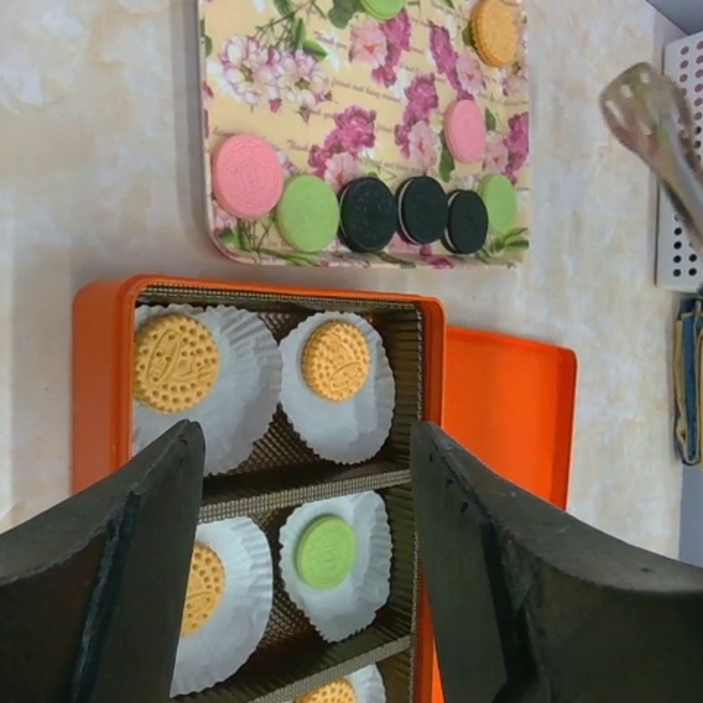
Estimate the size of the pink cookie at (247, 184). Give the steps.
Real span ≈ 4.5 cm
Endpoints: (247, 135), (247, 218)
Apparent span = 218 − 135 = 83 px
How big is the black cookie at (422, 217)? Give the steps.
Real span ≈ 4.5 cm
Endpoints: (422, 176), (422, 243)
Apparent span = 243 − 176 = 67 px
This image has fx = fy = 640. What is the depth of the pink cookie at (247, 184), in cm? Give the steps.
Depth = focal length × real span / apparent span = 640 × 4.5 / 83 = 34.7 cm
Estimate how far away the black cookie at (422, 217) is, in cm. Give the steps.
Depth = focal length × real span / apparent span = 640 × 4.5 / 67 = 43.0 cm
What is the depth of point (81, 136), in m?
0.294
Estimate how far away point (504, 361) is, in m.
0.520
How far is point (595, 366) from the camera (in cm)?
62.1
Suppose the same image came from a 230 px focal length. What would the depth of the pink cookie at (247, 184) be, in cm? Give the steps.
Depth = focal length × real span / apparent span = 230 × 4.5 / 83 = 12.5 cm
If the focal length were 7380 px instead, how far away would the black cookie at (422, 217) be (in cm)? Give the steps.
Depth = focal length × real span / apparent span = 7380 × 4.5 / 67 = 495.7 cm
